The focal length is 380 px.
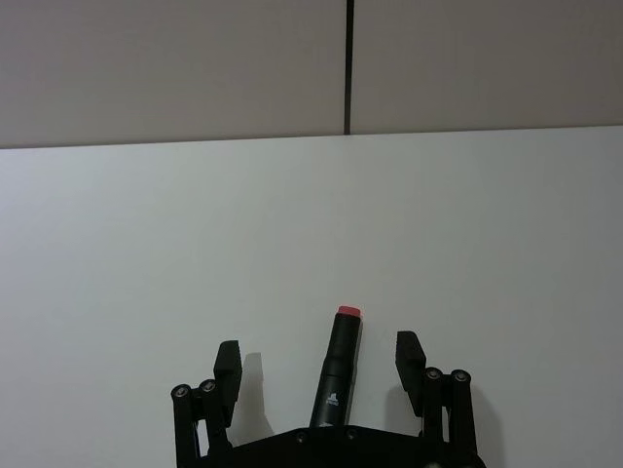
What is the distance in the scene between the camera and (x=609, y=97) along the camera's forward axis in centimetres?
25.5

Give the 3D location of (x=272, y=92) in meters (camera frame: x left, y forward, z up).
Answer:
(0.025, 0.261, 0.097)

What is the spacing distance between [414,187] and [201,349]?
0.544ft

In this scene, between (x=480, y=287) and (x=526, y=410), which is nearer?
(x=526, y=410)

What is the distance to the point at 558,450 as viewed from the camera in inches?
6.82

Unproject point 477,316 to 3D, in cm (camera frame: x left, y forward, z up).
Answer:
(-9.2, 20.9, -4.5)

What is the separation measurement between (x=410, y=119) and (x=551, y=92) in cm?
9.2

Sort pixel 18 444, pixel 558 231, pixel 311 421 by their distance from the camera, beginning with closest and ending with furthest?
1. pixel 311 421
2. pixel 18 444
3. pixel 558 231

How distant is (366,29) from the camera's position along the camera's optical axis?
0.729ft

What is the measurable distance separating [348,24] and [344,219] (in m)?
0.114

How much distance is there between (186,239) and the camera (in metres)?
0.248

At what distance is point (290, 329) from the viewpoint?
0.214m

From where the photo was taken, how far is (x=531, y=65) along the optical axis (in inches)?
9.35

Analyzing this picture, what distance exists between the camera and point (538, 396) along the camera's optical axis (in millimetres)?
186

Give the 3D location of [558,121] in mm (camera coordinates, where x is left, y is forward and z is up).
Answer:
(-179, 273, 81)

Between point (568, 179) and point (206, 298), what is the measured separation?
24.3 cm

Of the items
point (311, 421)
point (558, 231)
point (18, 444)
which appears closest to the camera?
point (311, 421)

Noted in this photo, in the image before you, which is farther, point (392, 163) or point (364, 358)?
point (392, 163)

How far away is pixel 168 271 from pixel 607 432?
243 millimetres

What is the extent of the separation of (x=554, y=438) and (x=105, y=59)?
0.328 meters

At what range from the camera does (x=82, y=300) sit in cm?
23.2

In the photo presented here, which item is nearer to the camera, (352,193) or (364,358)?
(364,358)

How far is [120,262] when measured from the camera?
244mm
